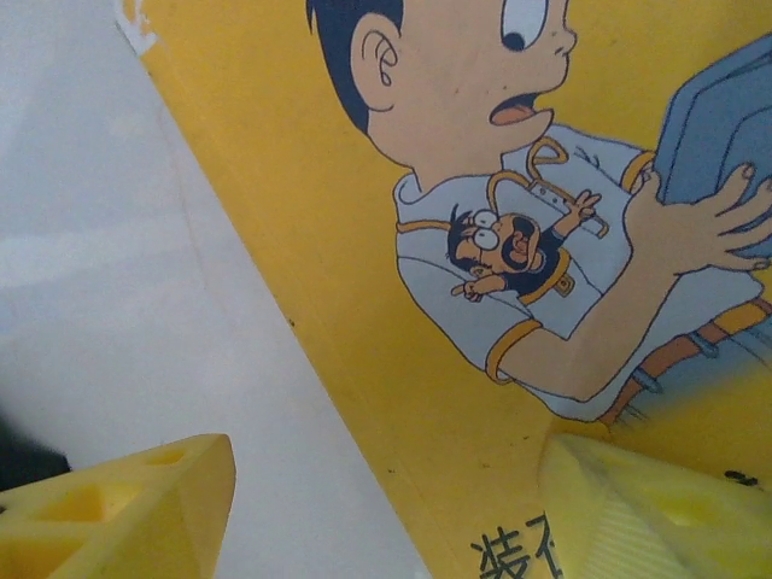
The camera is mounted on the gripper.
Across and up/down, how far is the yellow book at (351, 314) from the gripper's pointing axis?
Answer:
Go 0.8 cm to the left and 2.3 cm up.
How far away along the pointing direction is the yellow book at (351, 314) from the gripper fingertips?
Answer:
1.7 cm in the pointing direction.
